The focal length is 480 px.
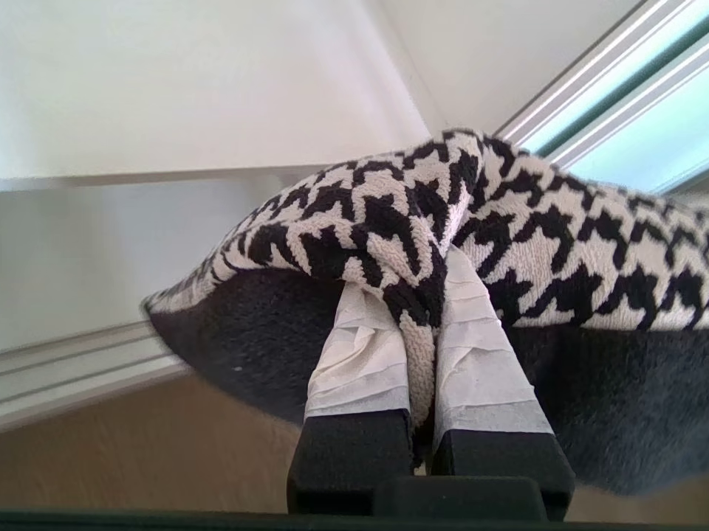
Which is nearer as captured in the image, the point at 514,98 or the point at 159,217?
the point at 514,98

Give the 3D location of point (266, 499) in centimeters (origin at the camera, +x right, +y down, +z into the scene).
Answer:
(-16.9, 44.8, 90.8)

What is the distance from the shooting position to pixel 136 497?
0.803 m

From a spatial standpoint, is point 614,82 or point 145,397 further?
point 145,397

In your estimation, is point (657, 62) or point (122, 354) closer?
point (657, 62)

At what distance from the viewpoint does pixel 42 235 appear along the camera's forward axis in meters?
0.856

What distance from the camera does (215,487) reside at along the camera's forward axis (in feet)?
2.864

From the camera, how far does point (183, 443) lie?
0.881 metres

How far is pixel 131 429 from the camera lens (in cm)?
84.8

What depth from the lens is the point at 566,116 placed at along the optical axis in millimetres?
621

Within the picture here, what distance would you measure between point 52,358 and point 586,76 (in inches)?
34.65

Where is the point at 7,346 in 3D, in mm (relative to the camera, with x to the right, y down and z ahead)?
(-541, 126, 747)

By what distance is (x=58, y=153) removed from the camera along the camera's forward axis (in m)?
0.440

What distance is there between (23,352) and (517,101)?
841 mm

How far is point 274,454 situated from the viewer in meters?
0.959

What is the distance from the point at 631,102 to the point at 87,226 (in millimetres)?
922

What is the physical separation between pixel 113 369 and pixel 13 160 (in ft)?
1.586
